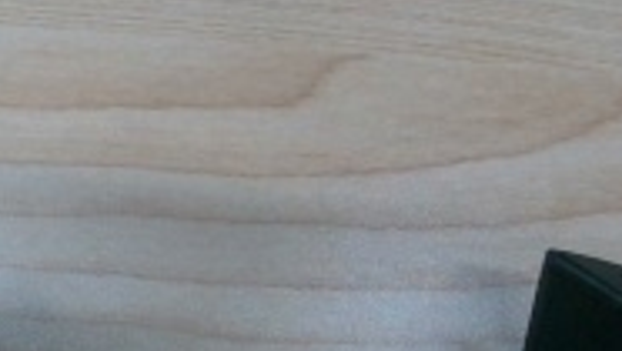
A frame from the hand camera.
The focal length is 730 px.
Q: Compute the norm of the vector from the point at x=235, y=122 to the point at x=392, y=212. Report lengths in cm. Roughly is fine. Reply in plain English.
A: About 4 cm.
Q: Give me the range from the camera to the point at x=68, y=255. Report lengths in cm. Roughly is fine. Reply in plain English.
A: About 14 cm from the camera.
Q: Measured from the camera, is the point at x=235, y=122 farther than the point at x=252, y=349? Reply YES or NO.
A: YES.
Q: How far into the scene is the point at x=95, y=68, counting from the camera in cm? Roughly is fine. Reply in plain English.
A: 16 cm.
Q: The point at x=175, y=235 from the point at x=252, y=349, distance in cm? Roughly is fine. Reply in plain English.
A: Straight line: 3 cm.
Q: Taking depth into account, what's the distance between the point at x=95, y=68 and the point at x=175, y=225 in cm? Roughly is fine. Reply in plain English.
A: roughly 4 cm
